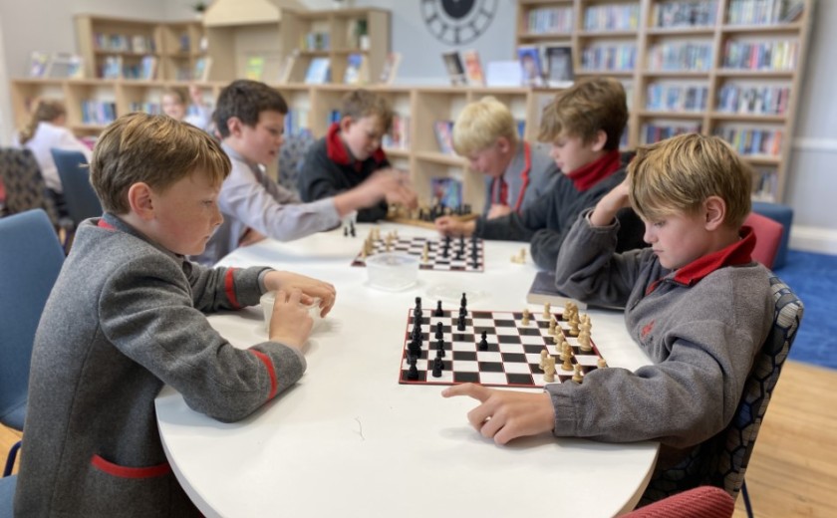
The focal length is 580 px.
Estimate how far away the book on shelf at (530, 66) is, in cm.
373.6
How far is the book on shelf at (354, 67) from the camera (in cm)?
613.7
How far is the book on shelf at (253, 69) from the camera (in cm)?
762.9
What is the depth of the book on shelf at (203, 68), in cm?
806.2
